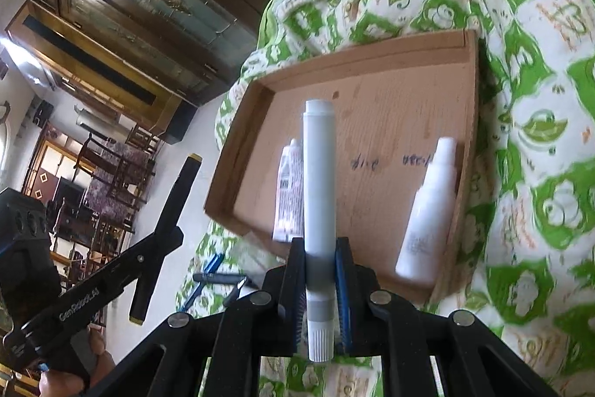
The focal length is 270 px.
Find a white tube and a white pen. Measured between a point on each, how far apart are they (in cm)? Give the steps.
White tube: pixel (289, 187), depth: about 27.4 cm
White pen: pixel (319, 178), depth: about 10.5 cm
Difference across the image: about 3.3 cm
Depth difference = 27.4 - 10.5 = 16.9 cm
Distance = sqrt(difference across the image^2 + depth difference^2) = sqrt(3.3^2 + 16.9^2) = 17.2 cm
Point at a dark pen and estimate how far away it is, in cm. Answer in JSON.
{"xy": [220, 277], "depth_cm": 29.3}
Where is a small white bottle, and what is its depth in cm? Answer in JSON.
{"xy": [430, 203], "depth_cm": 16.2}
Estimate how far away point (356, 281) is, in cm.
8.9
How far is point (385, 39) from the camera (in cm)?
22.1
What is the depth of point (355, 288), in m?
0.09
